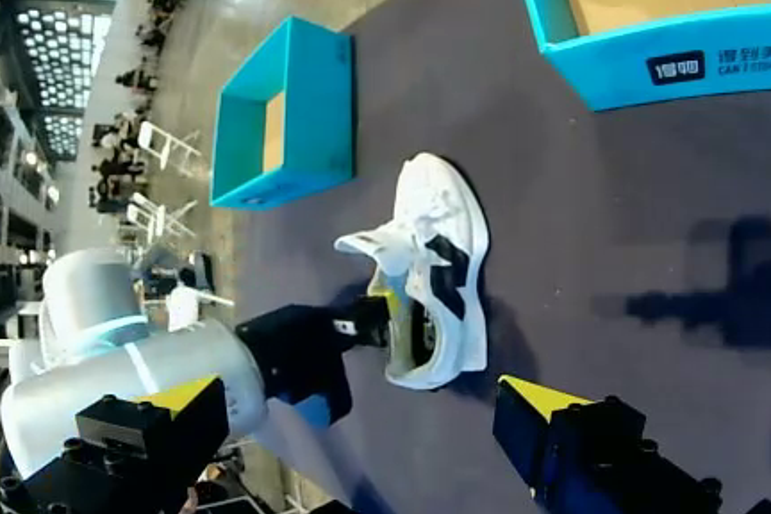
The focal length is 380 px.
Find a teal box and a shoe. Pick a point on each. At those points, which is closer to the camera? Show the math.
Teal box: pixel (304, 58), depth ≈ 58.6 cm
Shoe: pixel (431, 252), depth ≈ 41.7 cm
Compare the depths: 41.7 < 58.6
Closer to the camera: shoe
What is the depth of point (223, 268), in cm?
334.4
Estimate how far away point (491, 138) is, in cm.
43.6
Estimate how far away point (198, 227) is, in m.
3.99
